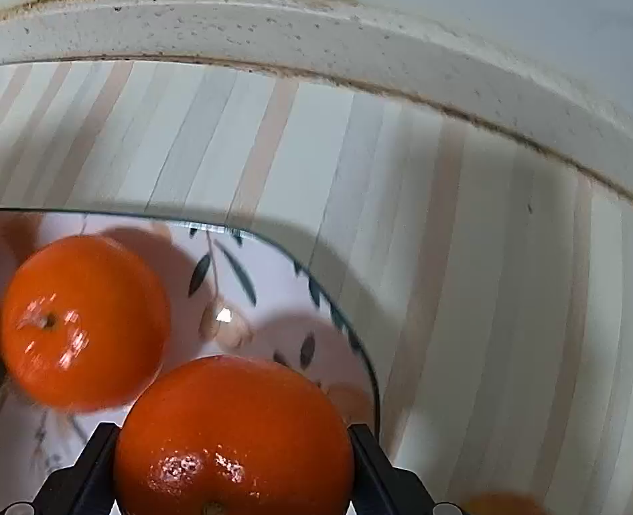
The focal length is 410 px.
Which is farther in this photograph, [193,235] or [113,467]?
[193,235]

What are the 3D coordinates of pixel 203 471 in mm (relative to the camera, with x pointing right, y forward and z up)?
(-22, 74, -43)

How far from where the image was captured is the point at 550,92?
161mm

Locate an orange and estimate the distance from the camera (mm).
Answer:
(233, 473), 74 mm

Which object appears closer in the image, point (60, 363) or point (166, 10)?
point (60, 363)

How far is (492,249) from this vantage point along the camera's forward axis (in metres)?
0.177

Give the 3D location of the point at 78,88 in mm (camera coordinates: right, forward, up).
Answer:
(-129, 196, 104)

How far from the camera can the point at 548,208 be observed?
7.32 inches

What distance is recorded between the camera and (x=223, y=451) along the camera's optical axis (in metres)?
0.076

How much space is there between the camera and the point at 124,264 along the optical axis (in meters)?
0.118

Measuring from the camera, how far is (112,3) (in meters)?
0.165

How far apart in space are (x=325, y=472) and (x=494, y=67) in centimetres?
17.5

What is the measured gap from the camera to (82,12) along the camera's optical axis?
0.549 ft

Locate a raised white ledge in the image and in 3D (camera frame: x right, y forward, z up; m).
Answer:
(235,30), at (-0.033, 0.179, 0.113)

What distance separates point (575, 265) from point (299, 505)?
0.175m

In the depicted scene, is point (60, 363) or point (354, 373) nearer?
point (60, 363)

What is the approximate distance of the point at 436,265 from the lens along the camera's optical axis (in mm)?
173

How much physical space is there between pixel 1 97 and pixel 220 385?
249 mm

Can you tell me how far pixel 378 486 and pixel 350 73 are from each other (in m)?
0.182
